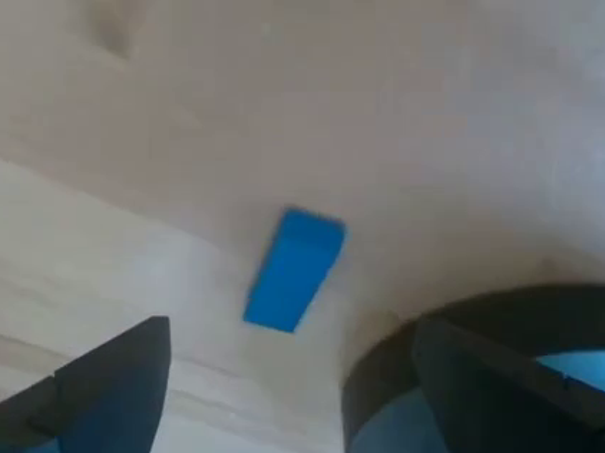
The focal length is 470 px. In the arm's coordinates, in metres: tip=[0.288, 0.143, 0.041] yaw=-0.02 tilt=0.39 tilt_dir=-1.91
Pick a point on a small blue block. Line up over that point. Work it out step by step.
Small blue block: pixel (293, 270)
Where the gripper would land: (313, 216)
Offset right in the image ~ -0.006 m
Offset up in the image ~ -0.020 m
Image right, in the arm's axes = (cos(yaw), sin(yaw)) = (cos(-0.02), sin(-0.02)) = (1.000, -0.020)
Image up, in the arm's axes = (-sin(yaw), cos(yaw)) = (0.020, 1.000)
Move = offset right * image right + offset up * image up = -0.006 * (1.000, -0.020) + (-0.020) * (0.020, 1.000) = (-0.006, -0.020) m
New position = tip + move = (0.288, 0.143) + (-0.006, -0.020) = (0.282, 0.123) m
Length of the move = sqrt((-0.006)**2 + (-0.020)**2) = 0.021 m
Lined up before moving (within 0.02 m)? 0.021 >= 0.02, so no
